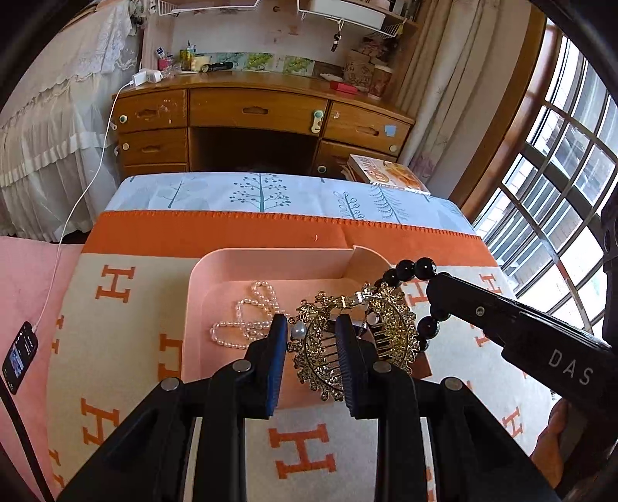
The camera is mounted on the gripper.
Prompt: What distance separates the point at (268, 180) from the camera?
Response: approx. 350 mm

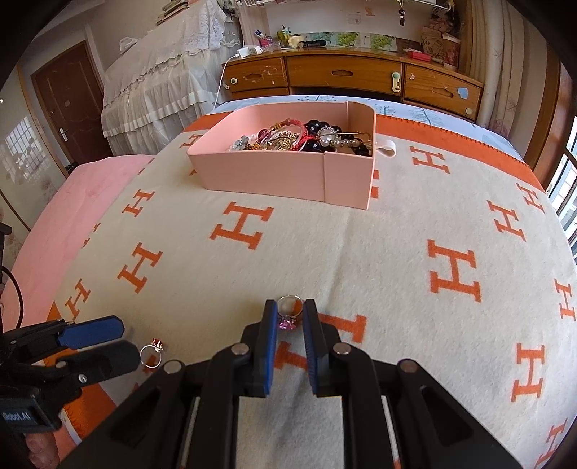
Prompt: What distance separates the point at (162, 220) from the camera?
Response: approx. 204 mm

